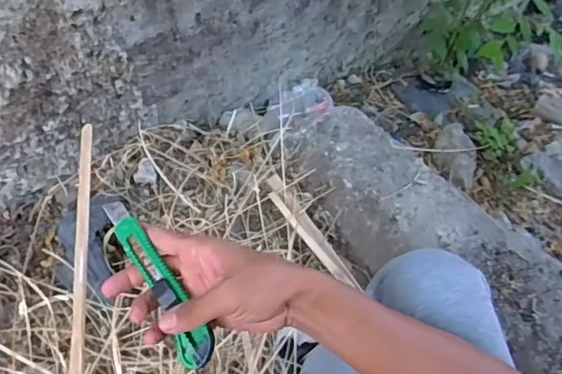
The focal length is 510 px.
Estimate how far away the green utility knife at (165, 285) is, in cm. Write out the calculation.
Edges: (119, 202), (204, 366)
Actual size across the view ≈ 15.7 cm
Apparent size = sqrt((204 - 119)^2 + (366 - 202)^2) = 185 px
Depth = focal length * actual size / apparent size = 510 * 15.7 / 185 = 43.3 cm
